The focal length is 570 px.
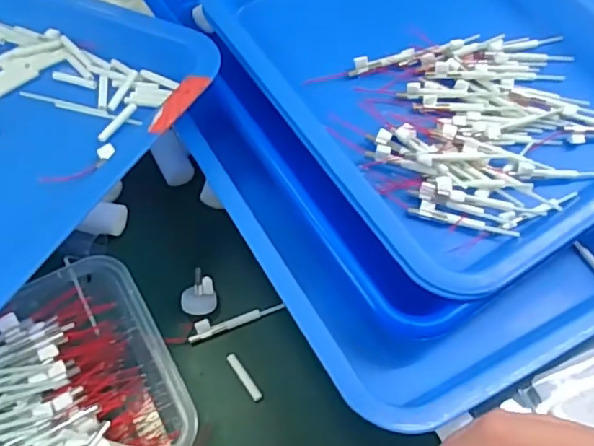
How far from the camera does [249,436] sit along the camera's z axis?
31.5cm

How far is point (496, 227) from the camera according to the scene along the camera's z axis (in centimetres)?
32.9

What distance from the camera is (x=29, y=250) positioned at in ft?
0.956

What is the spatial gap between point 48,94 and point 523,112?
0.983ft

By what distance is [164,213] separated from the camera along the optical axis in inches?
15.42

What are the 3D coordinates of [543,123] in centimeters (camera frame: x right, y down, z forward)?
(15.7, -6.4, 35.9)

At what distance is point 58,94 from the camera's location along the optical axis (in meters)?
0.363

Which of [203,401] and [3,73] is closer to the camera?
[203,401]

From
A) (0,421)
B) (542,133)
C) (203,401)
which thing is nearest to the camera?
(0,421)

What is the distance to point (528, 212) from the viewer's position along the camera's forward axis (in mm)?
333

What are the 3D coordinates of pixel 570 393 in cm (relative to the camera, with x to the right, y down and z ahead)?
(15.5, 9.7, 31.8)

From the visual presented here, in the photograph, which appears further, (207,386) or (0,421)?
(207,386)

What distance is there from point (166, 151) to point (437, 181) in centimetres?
18.7

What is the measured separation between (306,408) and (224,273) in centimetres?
10.1

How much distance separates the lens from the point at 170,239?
0.382 m

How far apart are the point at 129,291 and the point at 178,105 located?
0.104 meters

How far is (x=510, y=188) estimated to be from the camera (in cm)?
33.2

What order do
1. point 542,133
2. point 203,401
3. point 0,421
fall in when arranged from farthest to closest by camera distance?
point 542,133 → point 203,401 → point 0,421

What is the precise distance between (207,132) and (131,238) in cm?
8.7

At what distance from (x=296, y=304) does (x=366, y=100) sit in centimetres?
14.8

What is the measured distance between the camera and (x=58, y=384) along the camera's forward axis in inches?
11.60

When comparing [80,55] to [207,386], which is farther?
[80,55]

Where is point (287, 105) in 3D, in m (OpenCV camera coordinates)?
(-0.006, -0.072, 0.347)
